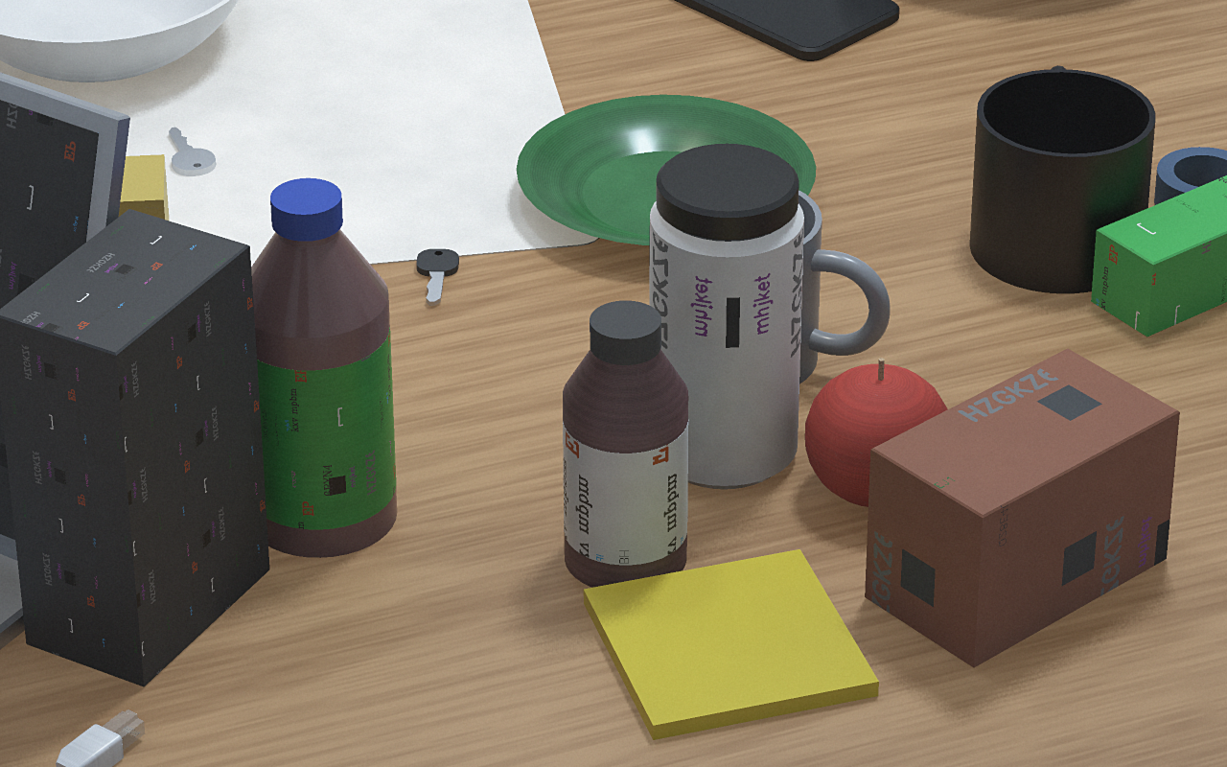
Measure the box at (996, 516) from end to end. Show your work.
Physical size ≈ 15.2 cm
Opposite edges: (865, 590), (1179, 414)
Size in the image = √((1179 − 865)² + (590 − 414)²) = 360 px
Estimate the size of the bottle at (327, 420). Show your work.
Physical size ≈ 17.0 cm
Opposite edges: (313, 178), (336, 555)
Size in the image = √((336 − 313)² + (555 − 178)²) = 378 px
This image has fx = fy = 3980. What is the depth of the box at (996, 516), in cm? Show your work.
Depth = focal length × physical size / size in the image = 3980 × 15.2 / 360 = 168.0 cm
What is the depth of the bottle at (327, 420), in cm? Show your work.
Depth = focal length × physical size / size in the image = 3980 × 17.0 / 378 = 179.0 cm
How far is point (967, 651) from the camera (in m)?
1.660
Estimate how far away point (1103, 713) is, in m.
1.636
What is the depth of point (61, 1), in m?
2.145
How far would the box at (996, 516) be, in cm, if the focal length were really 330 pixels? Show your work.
Depth = focal length × physical size / size in the image = 330 × 15.2 / 360 = 13.9 cm
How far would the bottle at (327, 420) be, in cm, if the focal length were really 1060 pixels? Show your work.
Depth = focal length × physical size / size in the image = 1060 × 17.0 / 378 = 47.7 cm
